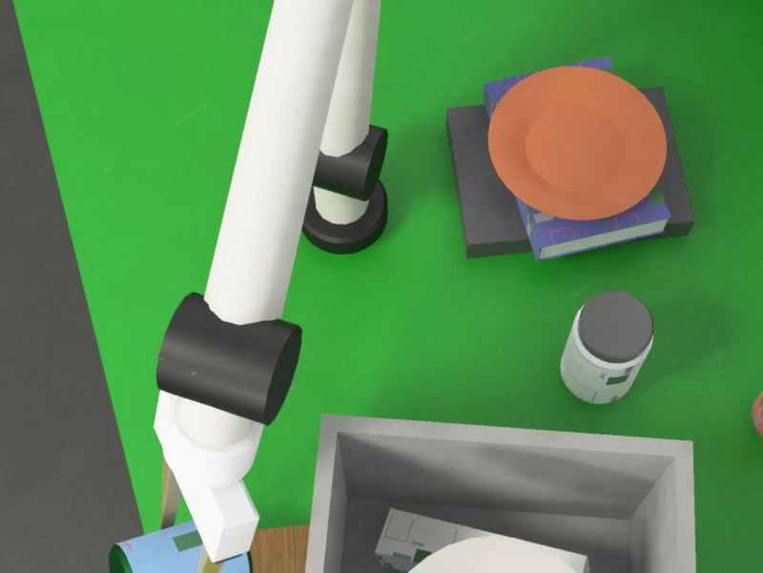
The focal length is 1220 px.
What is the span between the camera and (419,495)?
1.15 metres

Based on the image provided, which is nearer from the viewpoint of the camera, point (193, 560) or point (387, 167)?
point (193, 560)

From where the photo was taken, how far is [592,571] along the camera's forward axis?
3.777 feet

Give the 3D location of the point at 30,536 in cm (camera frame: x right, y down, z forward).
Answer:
(-61.3, 43.6, 212.8)

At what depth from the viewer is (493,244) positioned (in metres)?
1.26

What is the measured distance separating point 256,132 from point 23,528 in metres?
1.49

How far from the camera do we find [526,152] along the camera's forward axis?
1260 mm

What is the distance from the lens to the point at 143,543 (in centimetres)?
105.2

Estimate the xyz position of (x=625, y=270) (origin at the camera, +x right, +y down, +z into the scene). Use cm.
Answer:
(25.7, -1.7, 128.3)

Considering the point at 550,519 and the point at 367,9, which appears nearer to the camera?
the point at 367,9

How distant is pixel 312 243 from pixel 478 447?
0.38 meters

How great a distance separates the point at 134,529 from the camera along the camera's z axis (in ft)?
6.99

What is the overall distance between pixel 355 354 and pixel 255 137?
0.44 m

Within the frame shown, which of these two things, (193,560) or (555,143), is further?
(555,143)

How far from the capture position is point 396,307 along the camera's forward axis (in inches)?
49.97

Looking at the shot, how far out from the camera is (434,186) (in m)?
1.33

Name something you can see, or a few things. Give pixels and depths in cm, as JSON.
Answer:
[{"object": "jar", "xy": [607, 347], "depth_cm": 111.3}]

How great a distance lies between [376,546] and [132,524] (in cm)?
107.6
